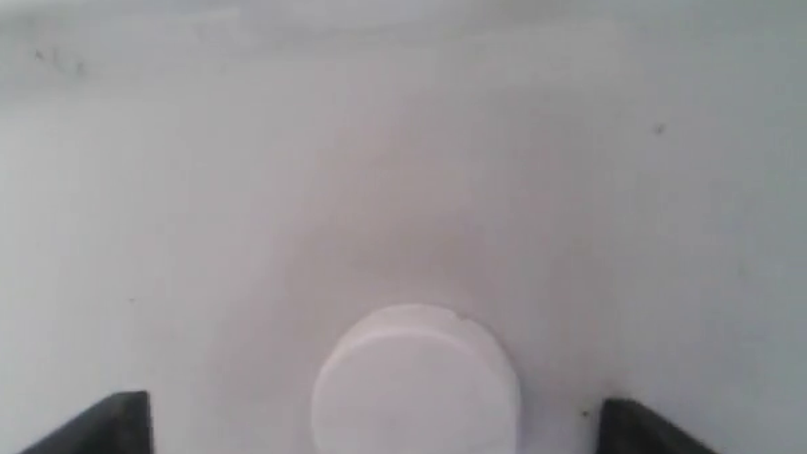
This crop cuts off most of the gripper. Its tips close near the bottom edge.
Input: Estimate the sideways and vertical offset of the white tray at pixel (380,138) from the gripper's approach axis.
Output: The alignment correction needed for the white tray at pixel (380,138) in the gripper's own frame is 0.001 m to the left and 0.052 m up.
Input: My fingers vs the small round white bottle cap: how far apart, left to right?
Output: Roughly 0.006 m to the right for the small round white bottle cap.
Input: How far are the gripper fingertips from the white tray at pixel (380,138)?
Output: I estimate 0.055 m.
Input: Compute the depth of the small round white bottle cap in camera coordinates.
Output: That's 0.122 m.
